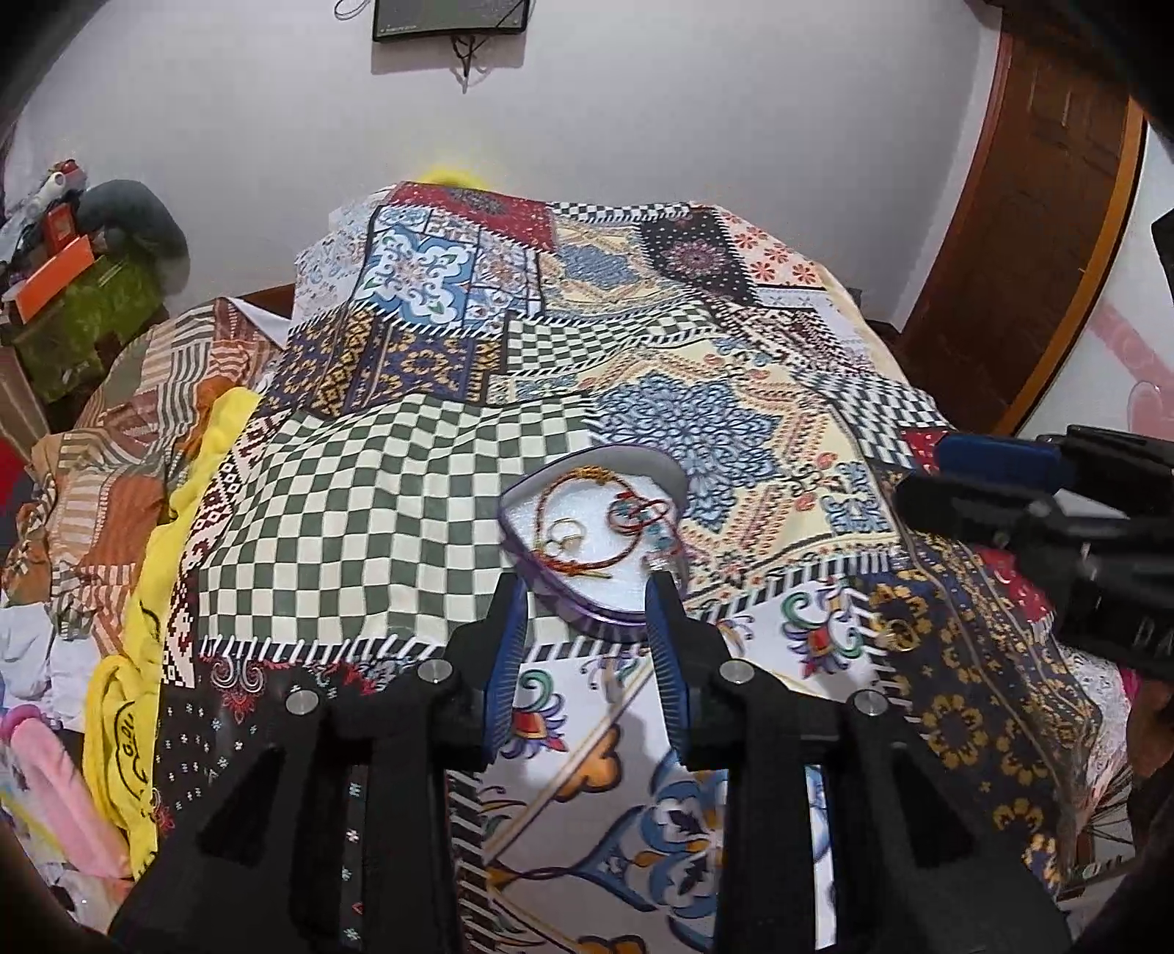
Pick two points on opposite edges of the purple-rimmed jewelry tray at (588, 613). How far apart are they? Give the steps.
Real span ≈ 9.8 cm
Edges: (592, 448), (592, 636)
Apparent span = 636 - 448 = 188 px
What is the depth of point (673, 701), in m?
0.080
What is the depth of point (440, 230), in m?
0.443
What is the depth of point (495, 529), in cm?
24.1
